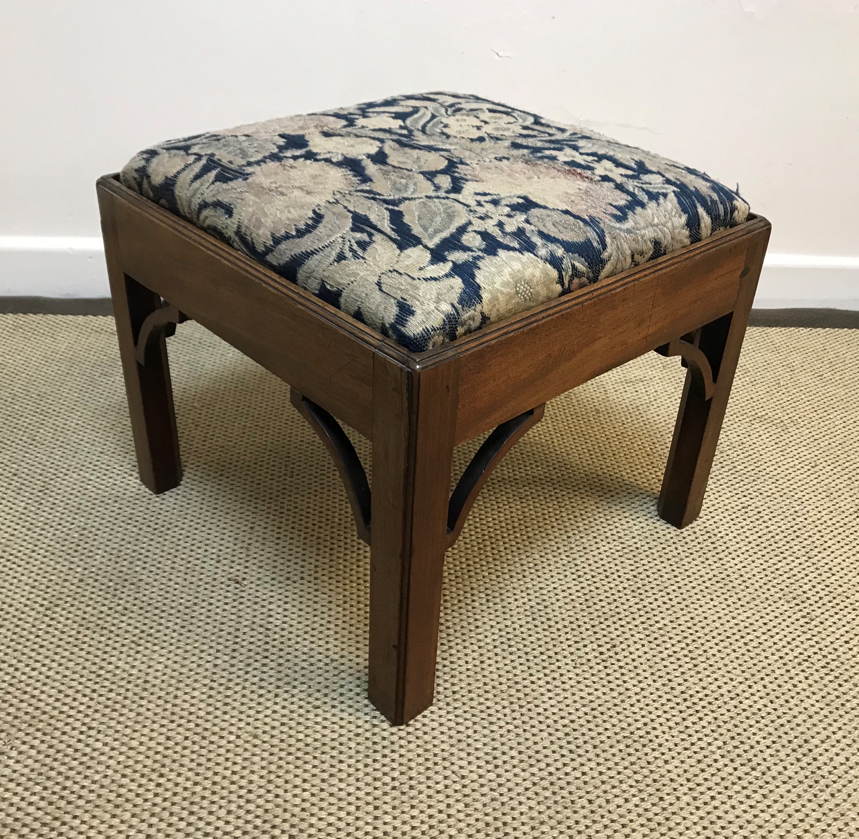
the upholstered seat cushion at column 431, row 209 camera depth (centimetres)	136
